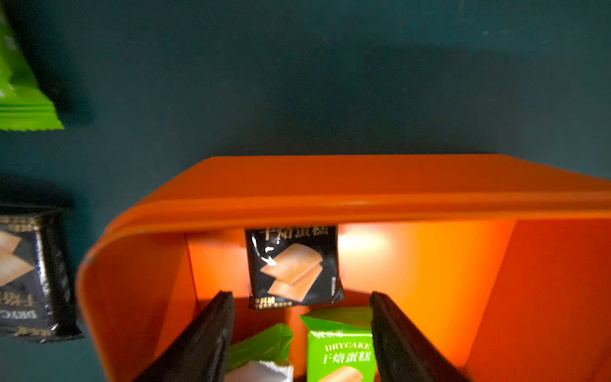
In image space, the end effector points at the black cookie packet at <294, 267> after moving up.
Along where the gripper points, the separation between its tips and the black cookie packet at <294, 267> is 0.011m.
